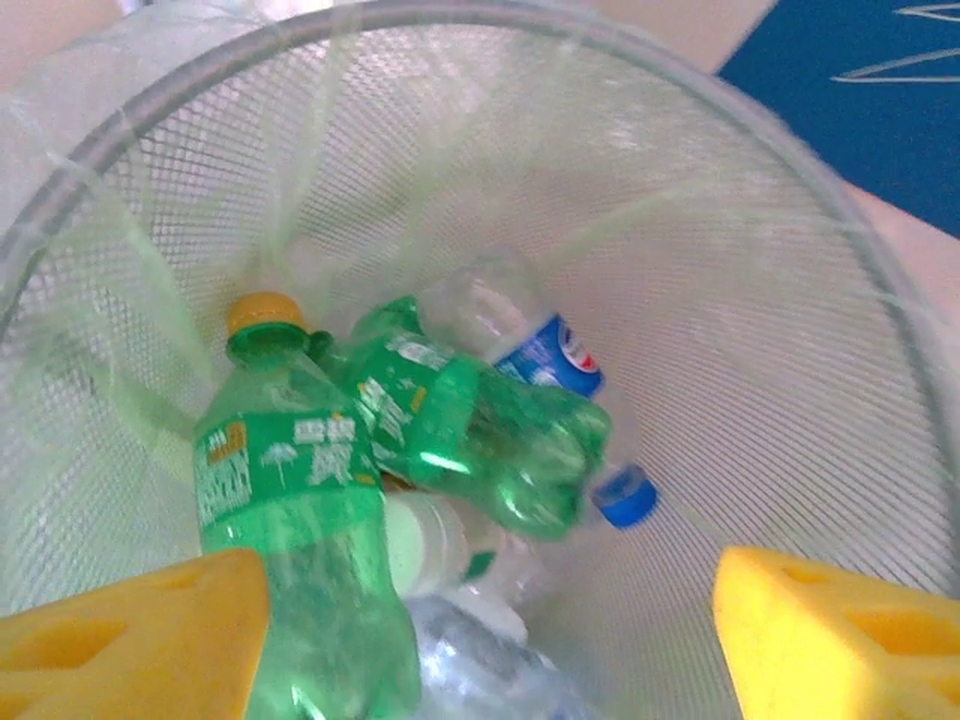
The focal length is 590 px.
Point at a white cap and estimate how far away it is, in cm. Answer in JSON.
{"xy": [428, 548], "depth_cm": 22.2}
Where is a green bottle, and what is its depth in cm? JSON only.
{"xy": [288, 476], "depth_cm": 18.1}
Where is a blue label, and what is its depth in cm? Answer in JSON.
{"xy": [551, 359], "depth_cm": 27.1}
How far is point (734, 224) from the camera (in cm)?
20.8
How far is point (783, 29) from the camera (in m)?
0.34
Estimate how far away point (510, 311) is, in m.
0.28
